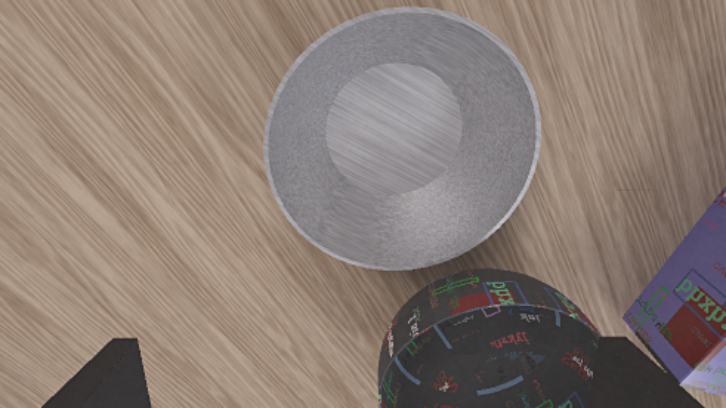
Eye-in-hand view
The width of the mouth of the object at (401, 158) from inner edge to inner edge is 117mm.
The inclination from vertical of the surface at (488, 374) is 43°.
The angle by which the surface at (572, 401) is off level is 84°.
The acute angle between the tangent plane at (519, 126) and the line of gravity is 31°.
